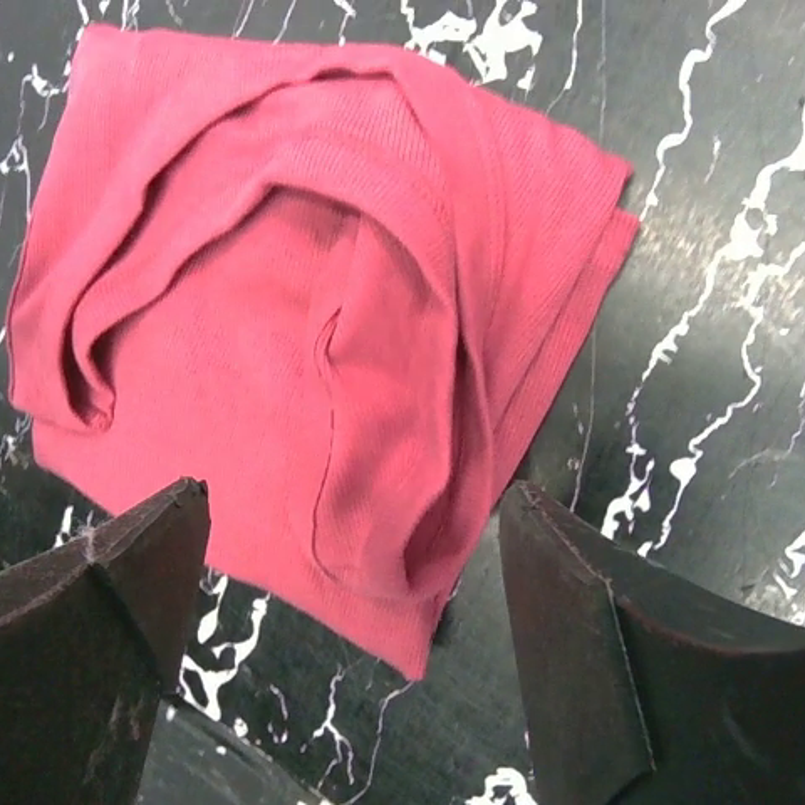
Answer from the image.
Input: What is the Euclidean distance from the gripper fingertips to the ribbed cloth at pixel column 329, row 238?
A: 5.4 cm B: 10.2 cm C: 2.8 cm
Output: B
